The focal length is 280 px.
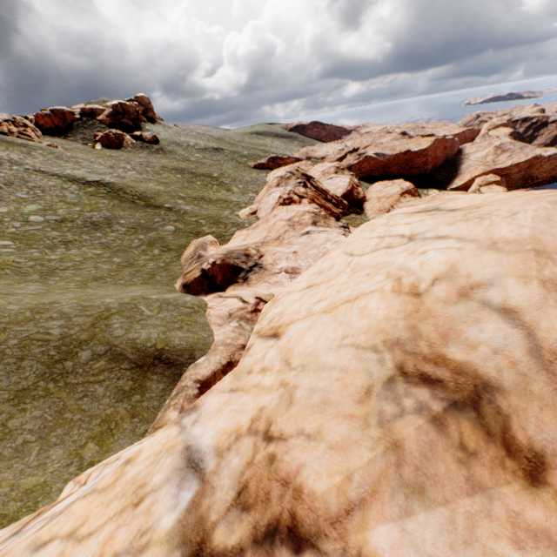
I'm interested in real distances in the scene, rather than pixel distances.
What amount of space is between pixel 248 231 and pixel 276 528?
111 ft

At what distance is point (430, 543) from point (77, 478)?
1135cm

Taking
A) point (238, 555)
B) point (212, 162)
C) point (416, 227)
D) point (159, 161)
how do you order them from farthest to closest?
point (212, 162), point (159, 161), point (416, 227), point (238, 555)

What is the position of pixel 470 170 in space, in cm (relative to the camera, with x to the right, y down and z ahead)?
(4694, -2650, 6812)

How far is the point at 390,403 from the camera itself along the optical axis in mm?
2898

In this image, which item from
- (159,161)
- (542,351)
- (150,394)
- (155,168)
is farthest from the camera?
(159,161)

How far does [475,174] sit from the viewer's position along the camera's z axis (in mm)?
64688

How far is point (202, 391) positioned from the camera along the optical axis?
1402cm

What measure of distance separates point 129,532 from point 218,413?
1.43 m

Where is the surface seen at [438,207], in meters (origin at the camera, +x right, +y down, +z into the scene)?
(3.81, -1.69, 6.65)

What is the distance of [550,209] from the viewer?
3.94 meters

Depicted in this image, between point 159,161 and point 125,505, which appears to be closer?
point 125,505

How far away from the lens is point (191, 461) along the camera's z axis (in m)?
3.38

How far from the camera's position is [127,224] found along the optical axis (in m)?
33.2

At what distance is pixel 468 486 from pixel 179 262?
2962 centimetres

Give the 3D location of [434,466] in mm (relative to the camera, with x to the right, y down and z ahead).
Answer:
(1373, 1656, 2447)

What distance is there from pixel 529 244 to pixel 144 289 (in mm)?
23358

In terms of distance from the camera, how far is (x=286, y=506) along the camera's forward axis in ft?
8.38

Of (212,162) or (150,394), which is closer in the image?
(150,394)

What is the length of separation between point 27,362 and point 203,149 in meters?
69.7

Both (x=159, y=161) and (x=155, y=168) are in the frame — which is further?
(x=159, y=161)

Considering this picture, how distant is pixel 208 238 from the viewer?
29953 mm

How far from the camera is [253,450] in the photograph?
124 inches
